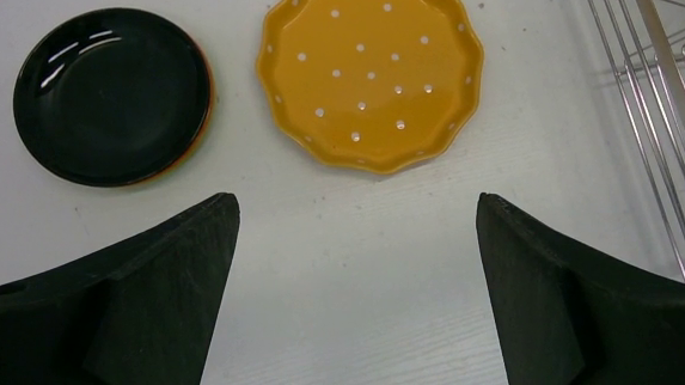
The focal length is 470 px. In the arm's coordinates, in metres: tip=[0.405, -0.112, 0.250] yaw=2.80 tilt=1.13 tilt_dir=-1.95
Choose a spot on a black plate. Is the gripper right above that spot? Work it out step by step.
Black plate: pixel (114, 89)
Going straight down, the gripper lands at: (344, 242)
Offset right in the picture ≈ -0.192 m
Offset up in the picture ≈ 0.123 m
Picture right, in the arm's axes = (cos(yaw), sin(yaw)) = (cos(2.80), sin(2.80)) = (-0.942, 0.335)
Picture up, in the arm's axes = (-sin(yaw), cos(yaw)) = (-0.335, -0.942)
Move = offset right * picture right + offset up * picture up = -0.192 * (-0.942, 0.335) + 0.123 * (-0.335, -0.942) = (0.140, -0.180) m
Target = tip + move = (0.405, -0.112) + (0.140, -0.180) = (0.545, -0.292) m
Distance to move = sqrt(0.140^2 + (-0.180)^2) = 0.228 m
Lined up (within 0.02 m)? 0.228 >= 0.02, so no
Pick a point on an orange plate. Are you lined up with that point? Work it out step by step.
Orange plate: pixel (368, 67)
Going straight down, the gripper lands at: (344, 242)
Offset right in the picture ≈ 0.019 m
Offset up in the picture ≈ 0.150 m
Picture right, in the arm's axes = (cos(yaw), sin(yaw)) = (cos(2.80), sin(2.80)) = (-0.942, 0.335)
Picture up, in the arm's axes = (-sin(yaw), cos(yaw)) = (-0.335, -0.942)
Move = offset right * picture right + offset up * picture up = 0.019 * (-0.942, 0.335) + 0.150 * (-0.335, -0.942) = (-0.068, -0.135) m
Target = tip + move = (0.405, -0.112) + (-0.068, -0.135) = (0.337, -0.247) m
Distance to move = sqrt((-0.068)^2 + (-0.135)^2) = 0.151 m
Lined up (within 0.02 m)? 0.151 >= 0.02, so no
